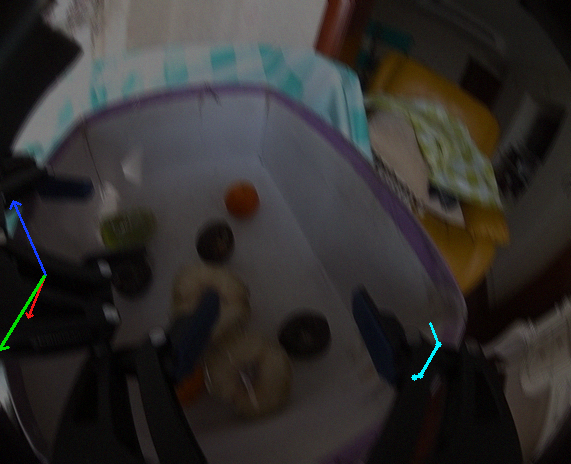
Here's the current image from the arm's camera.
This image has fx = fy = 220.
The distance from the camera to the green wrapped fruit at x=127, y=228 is 150 mm.
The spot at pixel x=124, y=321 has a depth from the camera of 147 mm.
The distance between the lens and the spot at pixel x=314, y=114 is 185 mm.
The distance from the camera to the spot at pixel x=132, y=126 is 191 mm.
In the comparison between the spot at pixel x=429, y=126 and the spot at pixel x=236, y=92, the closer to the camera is the spot at pixel x=236, y=92.
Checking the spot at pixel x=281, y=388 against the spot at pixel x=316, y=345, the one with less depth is the spot at pixel x=281, y=388.
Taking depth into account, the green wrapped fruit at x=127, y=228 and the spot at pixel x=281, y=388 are 172 mm apart.
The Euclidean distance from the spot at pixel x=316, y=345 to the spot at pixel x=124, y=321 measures 168 mm.
